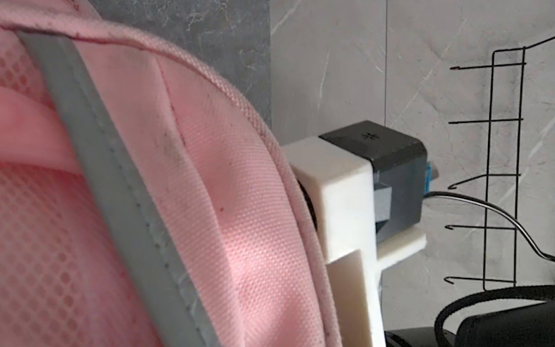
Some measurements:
Operator: Quick one: depth of the spot at pixel <415, 99>?
Options: 155.4 cm | 72.4 cm
Robot: 72.4 cm
Operator: From where this photo was taken, how far away is the spot at pixel <392, 75>?
Options: 73.2 cm | 156.3 cm
Robot: 73.2 cm
Operator: Compute the depth of the spot at pixel <408, 3> in camera coordinates.
Options: 70.9 cm | 119.4 cm
Robot: 70.9 cm
Operator: Give me the depth of the spot at pixel <369, 51>.
Options: 154.7 cm | 73.8 cm | 35.2 cm | 16.8 cm
Robot: 73.8 cm
Operator: Which is at less depth: the spot at pixel <363, 70> or the spot at pixel <337, 236>?
Options: the spot at pixel <363, 70> | the spot at pixel <337, 236>
Robot: the spot at pixel <337, 236>
Operator: camera to the spot at pixel <242, 25> distance pls
Options: 33.1 cm | 9.5 cm | 61.8 cm | 17.7 cm
Robot: 61.8 cm
Operator: distance from the spot at pixel <363, 70> to the spot at pixel <337, 236>?
Options: 34.6 cm | 64.6 cm
Robot: 64.6 cm
